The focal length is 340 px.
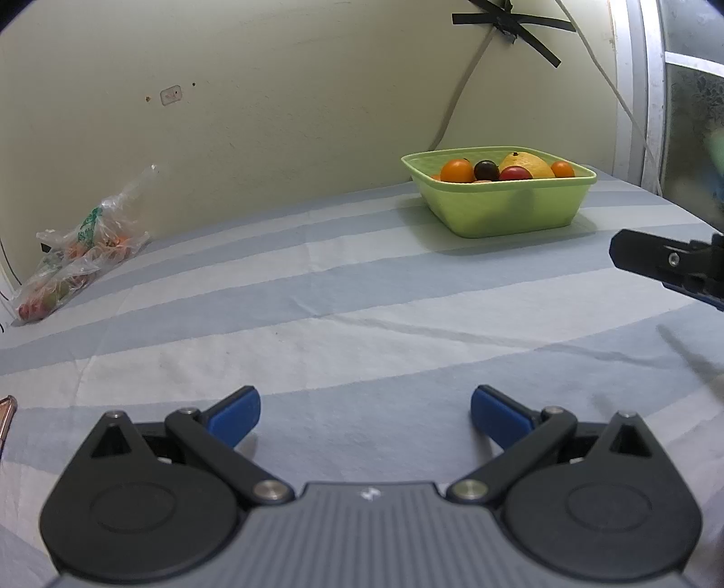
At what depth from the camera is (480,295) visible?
214 mm

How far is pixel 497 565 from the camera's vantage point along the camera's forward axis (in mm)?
40

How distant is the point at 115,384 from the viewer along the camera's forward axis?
0.635 ft

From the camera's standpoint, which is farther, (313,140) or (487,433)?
(313,140)

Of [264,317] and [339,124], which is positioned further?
[339,124]

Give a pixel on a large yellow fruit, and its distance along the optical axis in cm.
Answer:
(526, 163), 26.2 cm

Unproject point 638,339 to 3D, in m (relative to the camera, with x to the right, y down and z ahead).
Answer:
(0.165, 0.017, 0.157)

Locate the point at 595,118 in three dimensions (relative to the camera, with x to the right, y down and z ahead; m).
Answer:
(0.411, -0.349, 0.434)

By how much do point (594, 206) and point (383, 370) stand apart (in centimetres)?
32.9

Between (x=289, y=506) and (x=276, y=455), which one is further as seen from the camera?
(x=276, y=455)

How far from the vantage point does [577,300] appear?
194 millimetres

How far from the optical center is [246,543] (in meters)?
0.044

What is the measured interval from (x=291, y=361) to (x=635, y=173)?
27.15 inches

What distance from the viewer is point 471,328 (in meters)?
0.191

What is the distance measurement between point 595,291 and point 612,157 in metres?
0.513

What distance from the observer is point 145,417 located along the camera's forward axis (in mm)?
167

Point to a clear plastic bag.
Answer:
(75,258)

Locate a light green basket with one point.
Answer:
(502, 212)

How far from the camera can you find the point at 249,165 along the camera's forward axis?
434mm

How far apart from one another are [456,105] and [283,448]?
48.9 centimetres
